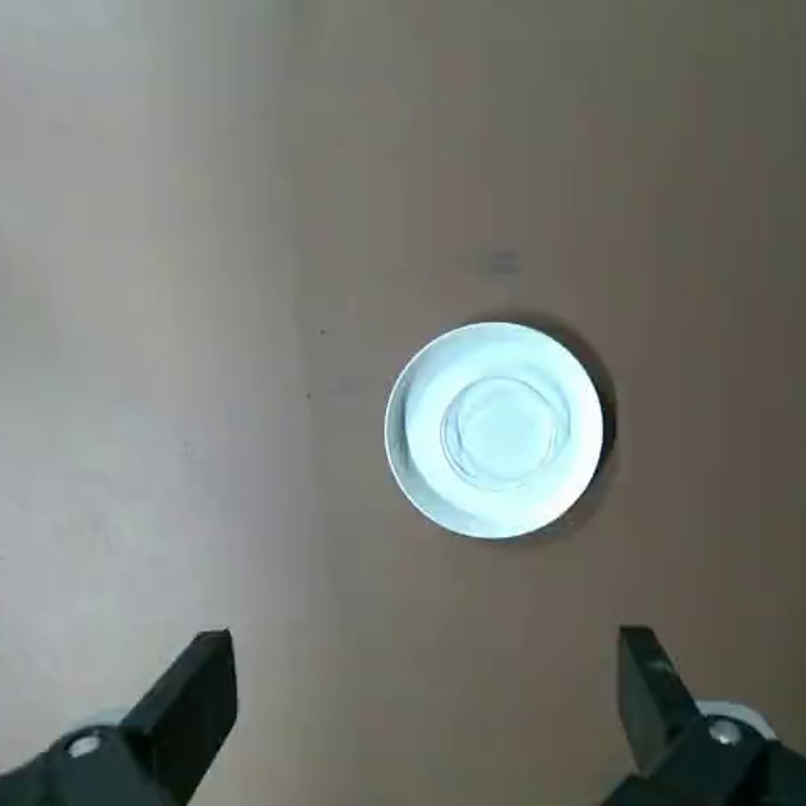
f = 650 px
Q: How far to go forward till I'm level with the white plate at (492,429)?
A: 411 mm.
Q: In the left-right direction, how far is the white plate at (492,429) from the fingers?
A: Right by 29 mm.
